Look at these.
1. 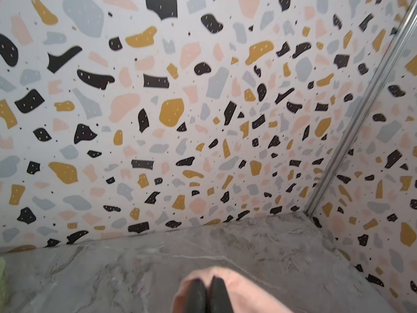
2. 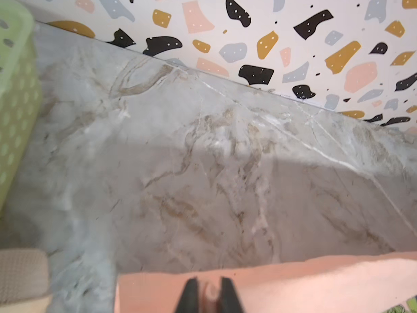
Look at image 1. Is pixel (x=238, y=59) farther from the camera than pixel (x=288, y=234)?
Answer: no
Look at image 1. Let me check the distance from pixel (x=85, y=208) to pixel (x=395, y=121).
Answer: Approximately 888mm.
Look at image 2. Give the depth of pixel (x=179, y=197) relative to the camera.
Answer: Roughly 239mm from the viewpoint.
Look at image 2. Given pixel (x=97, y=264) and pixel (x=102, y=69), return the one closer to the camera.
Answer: Pretty sure it's pixel (x=97, y=264).
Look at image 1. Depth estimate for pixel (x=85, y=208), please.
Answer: 541mm.
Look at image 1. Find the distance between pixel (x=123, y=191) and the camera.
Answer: The depth is 561mm.
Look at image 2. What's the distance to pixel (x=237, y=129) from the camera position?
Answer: It's 307mm away.
